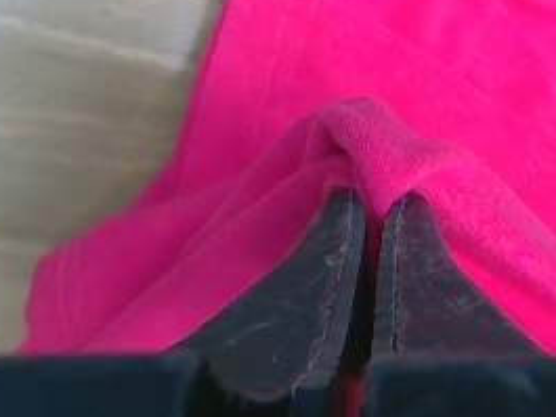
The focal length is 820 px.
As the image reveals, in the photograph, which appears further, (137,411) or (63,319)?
(63,319)

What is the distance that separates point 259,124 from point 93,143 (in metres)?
0.05

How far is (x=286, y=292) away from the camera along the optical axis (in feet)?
0.32

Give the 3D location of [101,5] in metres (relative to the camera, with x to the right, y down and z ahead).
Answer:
(-0.048, -0.056, 0.230)

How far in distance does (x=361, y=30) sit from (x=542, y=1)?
66 mm

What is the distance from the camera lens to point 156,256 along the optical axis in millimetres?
222

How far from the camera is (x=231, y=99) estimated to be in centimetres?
23.9

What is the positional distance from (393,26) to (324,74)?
0.03 meters

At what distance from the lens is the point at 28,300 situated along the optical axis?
0.24 metres

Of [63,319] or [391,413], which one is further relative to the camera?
[63,319]

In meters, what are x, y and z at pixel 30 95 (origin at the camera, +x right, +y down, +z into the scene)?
(-0.065, -0.031, 0.229)

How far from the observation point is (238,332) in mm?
86

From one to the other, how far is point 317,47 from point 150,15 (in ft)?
0.16

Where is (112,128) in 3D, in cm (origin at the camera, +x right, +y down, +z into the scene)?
(-4.5, -2.3, 23.7)

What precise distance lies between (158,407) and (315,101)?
0.21 meters

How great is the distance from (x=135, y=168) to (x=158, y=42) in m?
0.04

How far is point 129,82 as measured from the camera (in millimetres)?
236

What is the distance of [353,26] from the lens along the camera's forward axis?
0.24 metres

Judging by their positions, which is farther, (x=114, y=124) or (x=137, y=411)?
(x=114, y=124)

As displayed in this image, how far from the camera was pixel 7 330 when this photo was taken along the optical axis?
0.785ft

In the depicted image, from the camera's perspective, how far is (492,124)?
0.858 feet
